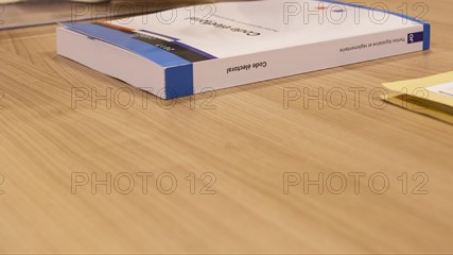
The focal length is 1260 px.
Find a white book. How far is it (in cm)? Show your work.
Location: (239, 43)
Endpoints: (61, 52), (430, 30)
Size in pixels = √((430 - 61)² + (52 - 30)²) = 370 px
True size ≈ 23.5 cm
Depth = focal length × true size / size in pixels = 1260 × 23.5 / 370 = 80.0 cm
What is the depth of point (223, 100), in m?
0.74
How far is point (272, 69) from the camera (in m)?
0.78
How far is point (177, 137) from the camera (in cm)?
69.8
